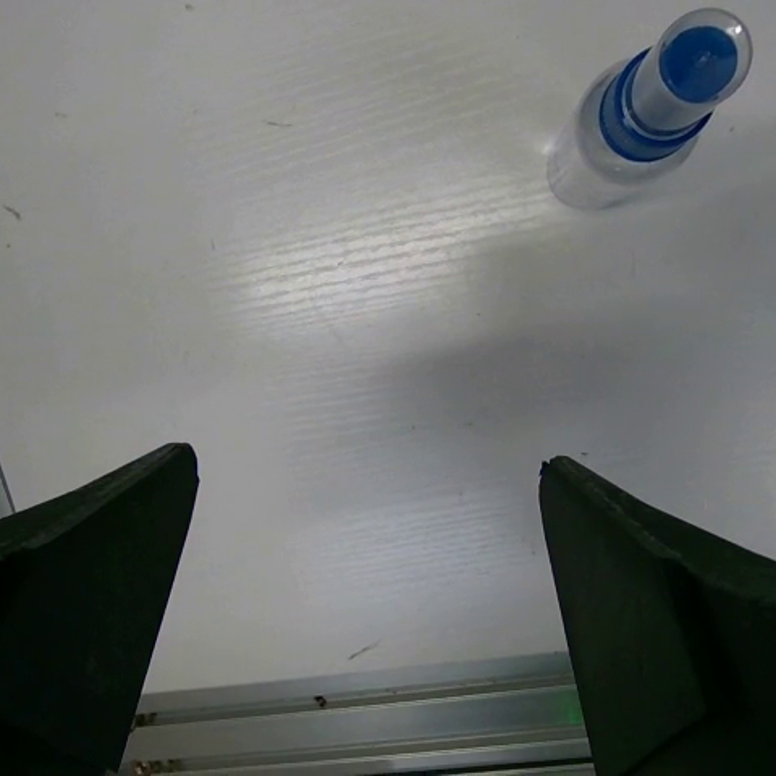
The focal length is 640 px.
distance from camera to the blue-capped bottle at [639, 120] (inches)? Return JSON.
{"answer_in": 5.3}
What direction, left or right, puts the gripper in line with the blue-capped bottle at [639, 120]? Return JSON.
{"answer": "right"}
